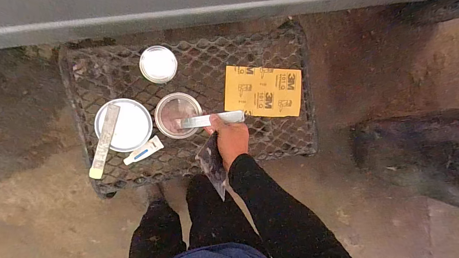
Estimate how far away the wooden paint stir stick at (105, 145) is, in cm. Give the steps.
Edge pixels: (114, 104), (94, 179)
True size ≈ 17.8 cm
Size in the image = √((114 − 94)² + (179 − 104)²) = 78 px
Focal length ≈ 250 px
Depth = focal length × true size / size in the image = 250 × 17.8 / 78 = 57.1 cm
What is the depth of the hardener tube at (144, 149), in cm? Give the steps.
Edge pixels: (124, 164), (160, 140)
True size ≈ 11.5 cm
Size in the image = √((160 − 124)² + (164 − 140)²) = 43 px
Depth = focal length × true size / size in the image = 250 × 11.5 / 43 = 66.9 cm
